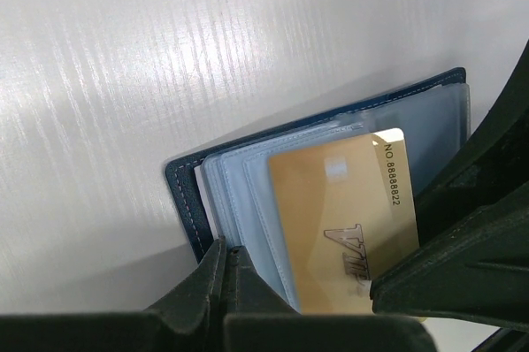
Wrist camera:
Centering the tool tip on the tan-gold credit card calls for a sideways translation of 0.045m to the right.
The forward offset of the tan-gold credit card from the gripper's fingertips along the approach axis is 0.011m.
